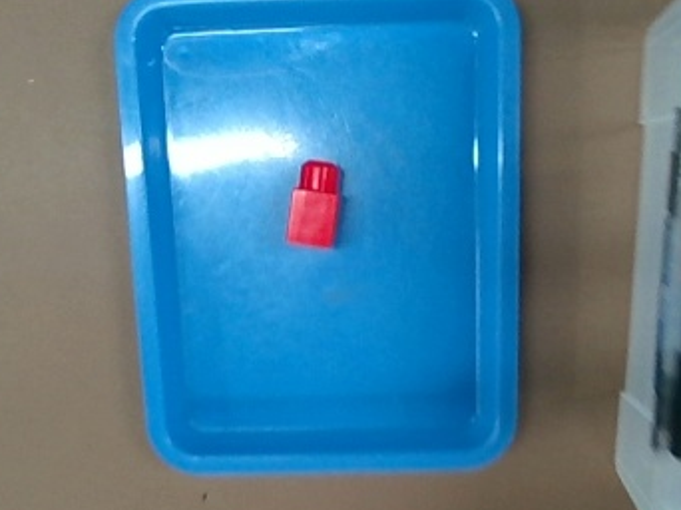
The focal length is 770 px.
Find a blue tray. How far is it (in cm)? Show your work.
Pixel: (313, 449)
Endpoints: (130, 227), (520, 221)
Span in the image = √((520 - 130)² + (227 - 221)²) = 390 px
True span ≈ 26.6 cm
Depth = focal length · true span / span in the image = 770 · 26.6 / 390 = 52.5 cm
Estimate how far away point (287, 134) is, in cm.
53.8
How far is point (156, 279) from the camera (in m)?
0.539
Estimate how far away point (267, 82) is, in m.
0.531
